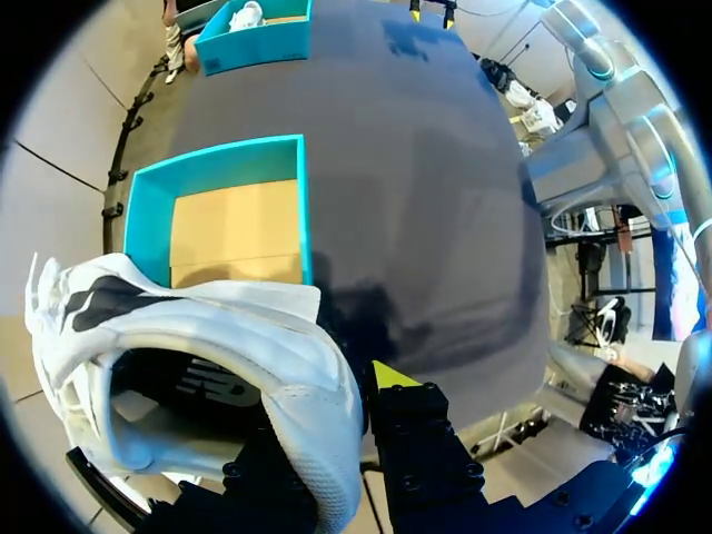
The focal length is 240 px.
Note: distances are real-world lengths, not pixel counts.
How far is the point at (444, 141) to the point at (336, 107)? Somewhere around 268 mm.
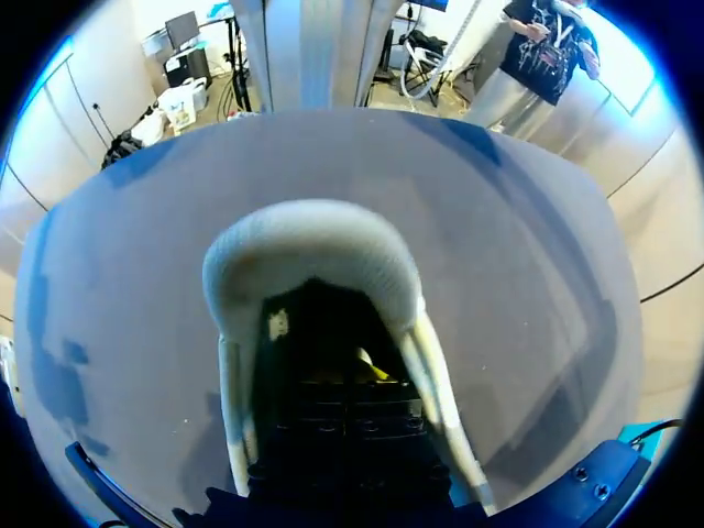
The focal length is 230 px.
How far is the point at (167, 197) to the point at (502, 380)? Somewhere around 342 mm.
